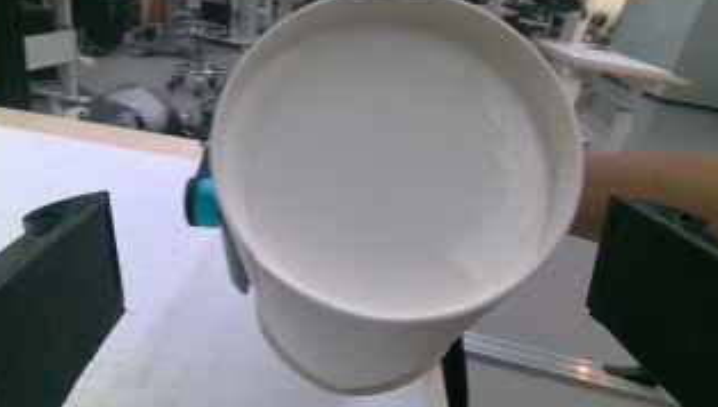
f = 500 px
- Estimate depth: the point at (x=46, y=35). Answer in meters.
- Approx. 2.159 meters
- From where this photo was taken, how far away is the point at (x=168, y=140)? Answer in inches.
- Approx. 23.6 inches
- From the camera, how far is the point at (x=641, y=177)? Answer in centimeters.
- Approx. 31.3 centimeters
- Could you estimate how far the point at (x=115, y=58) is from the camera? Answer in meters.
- Approx. 3.537 meters
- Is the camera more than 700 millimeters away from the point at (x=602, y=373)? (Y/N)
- Y
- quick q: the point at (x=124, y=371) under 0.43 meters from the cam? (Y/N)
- Y
